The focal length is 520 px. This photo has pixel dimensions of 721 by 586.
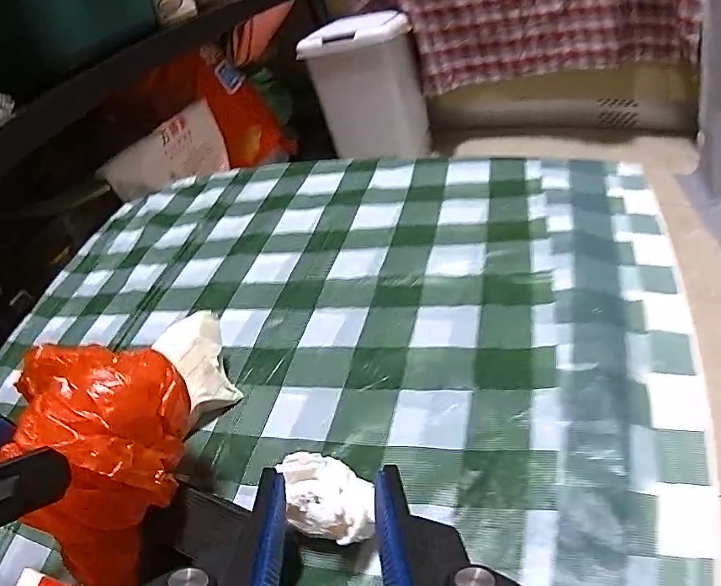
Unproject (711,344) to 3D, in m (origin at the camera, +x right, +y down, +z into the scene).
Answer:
(0.484, 0.054, 0.589)

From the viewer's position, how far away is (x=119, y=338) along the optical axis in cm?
32.2

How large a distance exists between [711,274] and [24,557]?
0.90 meters

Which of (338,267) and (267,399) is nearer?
(267,399)

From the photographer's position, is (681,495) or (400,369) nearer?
(681,495)

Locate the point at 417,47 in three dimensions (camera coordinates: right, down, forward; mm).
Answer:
(126, -524, 1009)

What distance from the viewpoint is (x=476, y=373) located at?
23.4cm

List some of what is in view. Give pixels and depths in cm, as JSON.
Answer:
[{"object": "crumpled tissue", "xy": [327, 501], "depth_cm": 17.0}]

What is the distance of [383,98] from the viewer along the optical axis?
957 mm

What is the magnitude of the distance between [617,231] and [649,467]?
17.2cm

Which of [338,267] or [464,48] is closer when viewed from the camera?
[338,267]

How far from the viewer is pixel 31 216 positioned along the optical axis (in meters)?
0.56

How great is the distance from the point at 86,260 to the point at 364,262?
28.3 centimetres

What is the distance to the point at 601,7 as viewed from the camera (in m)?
0.88

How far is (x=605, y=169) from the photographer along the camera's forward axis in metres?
0.36

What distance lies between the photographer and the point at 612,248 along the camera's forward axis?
28.5cm

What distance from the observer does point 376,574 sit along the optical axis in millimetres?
168

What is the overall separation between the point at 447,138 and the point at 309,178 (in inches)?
34.33
